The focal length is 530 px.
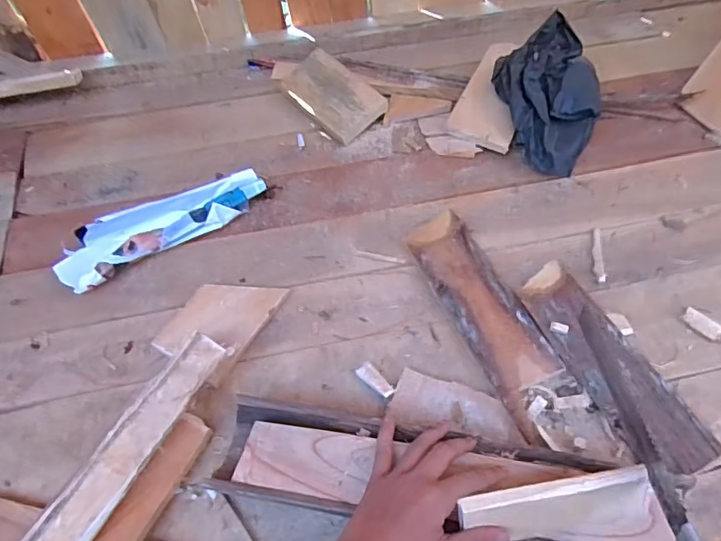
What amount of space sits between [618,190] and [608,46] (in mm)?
379

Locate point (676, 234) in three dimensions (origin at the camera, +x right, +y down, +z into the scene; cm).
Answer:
(41.7, -4.7, 69.3)

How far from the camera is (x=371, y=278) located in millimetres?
656

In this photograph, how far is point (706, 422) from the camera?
1.789 feet

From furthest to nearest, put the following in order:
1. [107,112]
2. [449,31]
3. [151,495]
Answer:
1. [449,31]
2. [107,112]
3. [151,495]

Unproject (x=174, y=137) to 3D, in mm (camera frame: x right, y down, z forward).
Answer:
(-285, -203, 803)

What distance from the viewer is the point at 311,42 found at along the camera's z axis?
2.923 ft

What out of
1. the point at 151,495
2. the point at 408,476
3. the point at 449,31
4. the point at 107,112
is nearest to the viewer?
the point at 408,476

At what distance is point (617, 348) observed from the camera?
0.560m

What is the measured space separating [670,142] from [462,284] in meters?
0.423

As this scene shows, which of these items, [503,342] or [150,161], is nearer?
[503,342]

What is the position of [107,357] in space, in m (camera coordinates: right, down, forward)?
(-0.291, 0.101, 0.607)

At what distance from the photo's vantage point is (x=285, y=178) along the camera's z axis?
75.4 cm

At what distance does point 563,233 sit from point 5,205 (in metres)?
0.759

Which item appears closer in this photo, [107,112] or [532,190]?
[532,190]

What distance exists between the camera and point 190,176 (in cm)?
76.7

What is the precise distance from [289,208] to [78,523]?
0.430 m

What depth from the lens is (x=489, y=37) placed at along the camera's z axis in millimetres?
923

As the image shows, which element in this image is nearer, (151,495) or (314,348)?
(151,495)

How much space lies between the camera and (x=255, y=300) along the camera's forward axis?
62.9 cm

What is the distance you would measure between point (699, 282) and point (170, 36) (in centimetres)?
86.4

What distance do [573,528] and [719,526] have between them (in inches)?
6.83

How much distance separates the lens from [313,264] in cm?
67.1
